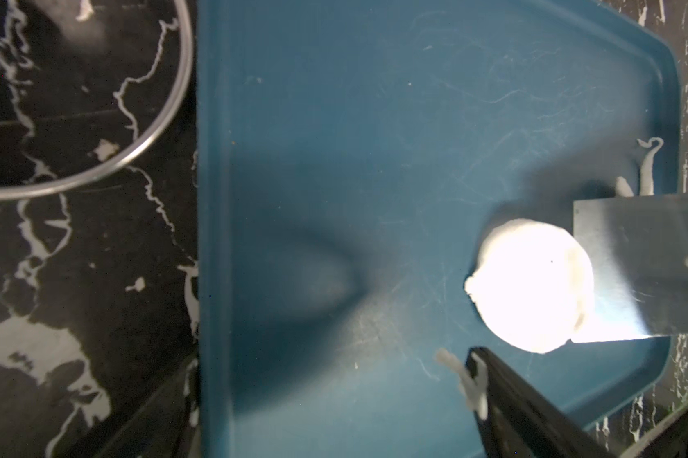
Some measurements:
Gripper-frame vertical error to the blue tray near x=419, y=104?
Up: 2.7 inches.
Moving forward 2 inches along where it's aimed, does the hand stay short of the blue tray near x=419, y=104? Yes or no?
Yes.
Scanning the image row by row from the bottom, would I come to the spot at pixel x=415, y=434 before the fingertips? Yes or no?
Yes.
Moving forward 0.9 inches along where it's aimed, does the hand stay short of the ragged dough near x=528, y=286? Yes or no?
Yes.
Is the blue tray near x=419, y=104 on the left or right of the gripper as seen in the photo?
Right.
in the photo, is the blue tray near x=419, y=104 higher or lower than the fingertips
Higher.
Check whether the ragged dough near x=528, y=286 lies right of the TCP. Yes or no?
Yes.
